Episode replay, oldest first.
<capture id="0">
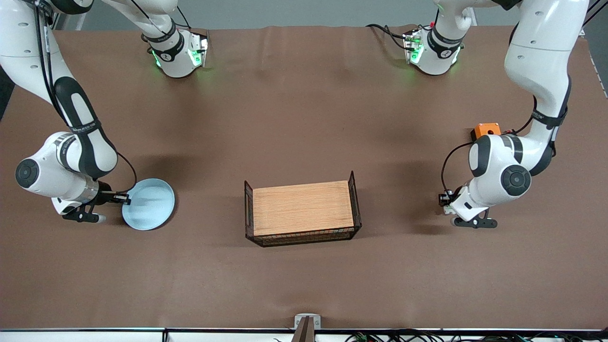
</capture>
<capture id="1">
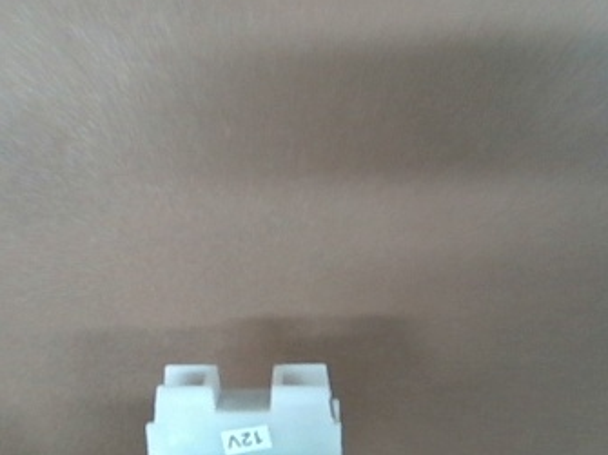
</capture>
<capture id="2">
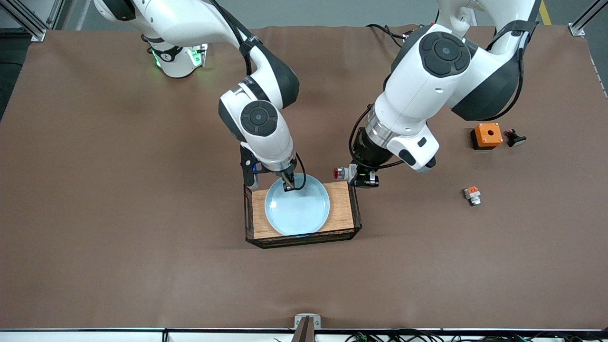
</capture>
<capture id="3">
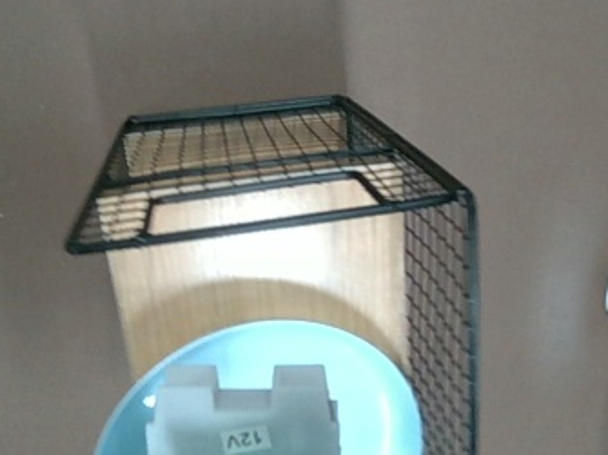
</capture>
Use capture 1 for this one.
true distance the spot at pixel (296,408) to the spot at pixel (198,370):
2.3 centimeters
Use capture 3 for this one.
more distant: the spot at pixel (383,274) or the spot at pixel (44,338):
the spot at pixel (44,338)
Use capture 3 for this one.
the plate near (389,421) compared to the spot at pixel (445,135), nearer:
the plate near (389,421)
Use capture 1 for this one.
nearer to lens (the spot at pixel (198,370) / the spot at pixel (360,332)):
the spot at pixel (198,370)
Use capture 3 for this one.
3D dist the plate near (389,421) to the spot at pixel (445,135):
22.8 centimeters
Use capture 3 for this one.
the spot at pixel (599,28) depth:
51.6 centimeters
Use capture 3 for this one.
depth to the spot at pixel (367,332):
38.6 centimeters
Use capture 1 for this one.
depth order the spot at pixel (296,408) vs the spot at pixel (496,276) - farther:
the spot at pixel (496,276)
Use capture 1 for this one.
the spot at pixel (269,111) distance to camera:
16.2 centimeters
